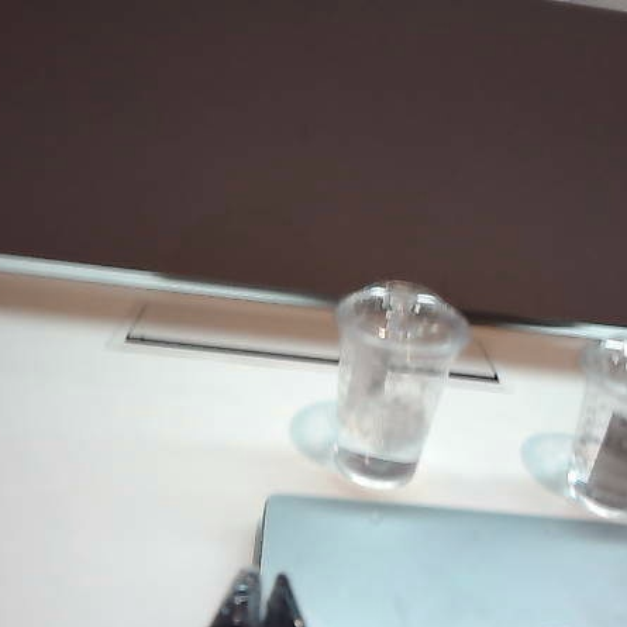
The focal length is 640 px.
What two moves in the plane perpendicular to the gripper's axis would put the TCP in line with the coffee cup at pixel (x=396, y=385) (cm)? Right 5.2 cm, then down 15.4 cm.
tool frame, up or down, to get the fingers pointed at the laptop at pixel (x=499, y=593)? Down.
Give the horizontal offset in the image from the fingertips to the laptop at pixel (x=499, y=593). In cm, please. Right 10.5 cm.
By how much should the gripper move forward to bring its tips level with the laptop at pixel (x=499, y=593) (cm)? 18.6 cm.
